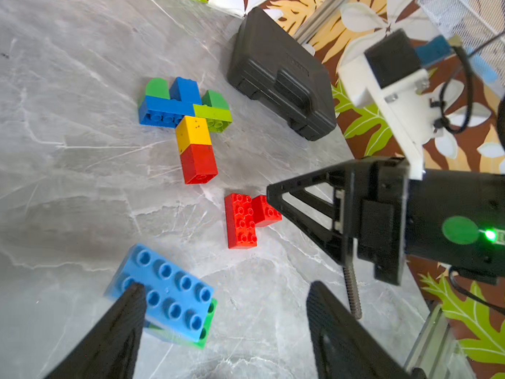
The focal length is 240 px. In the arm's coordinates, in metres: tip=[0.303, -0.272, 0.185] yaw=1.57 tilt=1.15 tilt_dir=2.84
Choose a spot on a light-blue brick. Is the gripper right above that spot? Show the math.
Light-blue brick: pixel (166, 293)
Spot straight below the gripper: (156, 310)
Error right in the picture: about 0.005 m
Error up in the picture: about 0.009 m
Picture right, in the arm's axes = (cos(yaw), sin(yaw)) = (cos(1.57), sin(1.57)) = (0.001, 1.000)
Picture up, in the arm's axes = (-sin(yaw), cos(yaw)) = (-1.000, 0.001)
Move = error right * picture right + error up * picture up = 0.005 * (0.001, 1.000) + 0.009 * (-1.000, 0.001) = (-0.009, 0.005) m
Goal = tip + move = (0.303, -0.272) + (-0.009, 0.005) = (0.294, -0.267) m
Length of the move = sqrt((-0.009)^2 + 0.005^2) = 0.010 m
Lined up (within 0.02 m)? 0.010 < 0.02, so yes
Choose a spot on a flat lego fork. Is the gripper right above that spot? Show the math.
Flat lego fork: pixel (187, 125)
Spot straight below the gripper: (156, 310)
Error right in the picture: about 0.030 m
Error up in the picture: about 0.194 m
Picture right, in the arm's axes = (cos(yaw), sin(yaw)) = (cos(1.57), sin(1.57)) = (0.001, 1.000)
Picture up, in the arm's axes = (-sin(yaw), cos(yaw)) = (-1.000, 0.001)
Move = error right * picture right + error up * picture up = 0.030 * (0.001, 1.000) + 0.194 * (-1.000, 0.001) = (-0.194, 0.030) m
Goal = tip + move = (0.303, -0.272) + (-0.194, 0.030) = (0.109, -0.242) m
Length of the move = sqrt((-0.194)^2 + 0.030^2) = 0.196 m
Lined up (within 0.02 m)? 0.196 >= 0.02, so no
